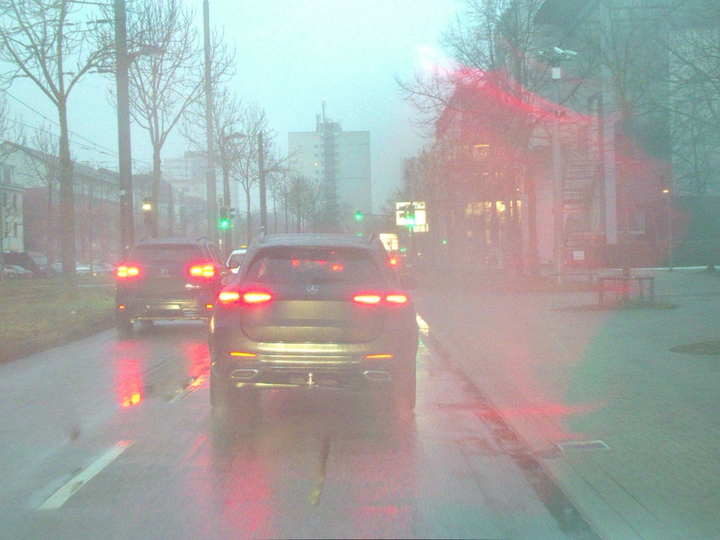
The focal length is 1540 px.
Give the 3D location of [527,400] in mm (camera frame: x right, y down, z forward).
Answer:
(1601, 1241, 14769)

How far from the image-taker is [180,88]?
45572 millimetres

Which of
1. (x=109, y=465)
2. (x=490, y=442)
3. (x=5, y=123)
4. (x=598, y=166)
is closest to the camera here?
(x=109, y=465)

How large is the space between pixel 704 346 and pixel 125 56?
18177mm

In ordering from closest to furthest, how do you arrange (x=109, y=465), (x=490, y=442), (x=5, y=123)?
(x=109, y=465) < (x=490, y=442) < (x=5, y=123)

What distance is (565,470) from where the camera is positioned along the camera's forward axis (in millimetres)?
10261

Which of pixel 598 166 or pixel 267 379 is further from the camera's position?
pixel 598 166

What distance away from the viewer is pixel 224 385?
12.9 meters

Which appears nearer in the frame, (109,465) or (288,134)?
(109,465)

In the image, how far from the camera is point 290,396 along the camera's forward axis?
12871mm

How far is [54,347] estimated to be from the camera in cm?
2235

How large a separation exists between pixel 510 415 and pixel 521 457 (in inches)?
14.9

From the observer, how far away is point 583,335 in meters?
23.4

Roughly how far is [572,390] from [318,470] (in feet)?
12.5

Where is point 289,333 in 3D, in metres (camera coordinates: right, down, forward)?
(-0.59, 0.53, 12.91)

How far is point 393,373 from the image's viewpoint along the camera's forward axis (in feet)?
42.3

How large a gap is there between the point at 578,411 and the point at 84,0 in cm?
2189

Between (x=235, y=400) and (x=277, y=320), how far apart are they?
2.47ft

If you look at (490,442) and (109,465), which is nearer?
(109,465)

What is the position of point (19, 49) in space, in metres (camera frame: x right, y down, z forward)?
(-7.03, -4.52, 31.85)

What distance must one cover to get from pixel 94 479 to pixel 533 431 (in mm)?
4091

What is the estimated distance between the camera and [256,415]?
42.9 feet

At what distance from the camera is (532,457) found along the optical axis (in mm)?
12830
